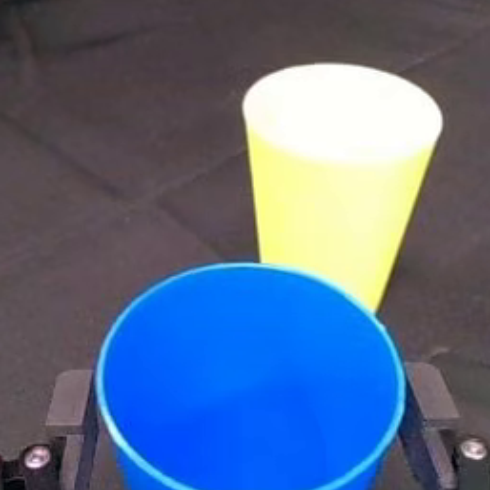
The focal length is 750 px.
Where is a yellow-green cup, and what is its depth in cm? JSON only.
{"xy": [342, 136], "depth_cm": 27.4}
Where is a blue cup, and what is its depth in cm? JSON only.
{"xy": [250, 384], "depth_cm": 20.0}
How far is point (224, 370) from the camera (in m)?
0.197
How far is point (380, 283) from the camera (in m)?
0.262
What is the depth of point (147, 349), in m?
0.178
